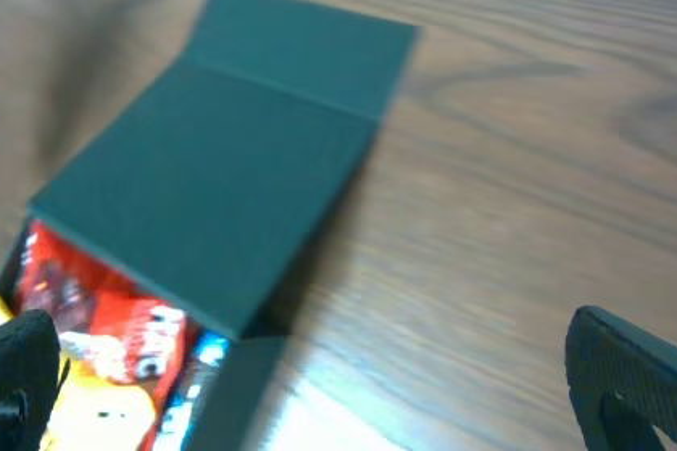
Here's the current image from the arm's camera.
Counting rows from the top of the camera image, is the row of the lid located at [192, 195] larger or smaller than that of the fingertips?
Smaller.
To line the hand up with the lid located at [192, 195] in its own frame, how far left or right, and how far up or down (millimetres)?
81 millimetres left / 106 millimetres down.
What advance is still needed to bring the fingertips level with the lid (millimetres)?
About 252 millimetres.
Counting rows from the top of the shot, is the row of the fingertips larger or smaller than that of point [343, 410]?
Smaller.
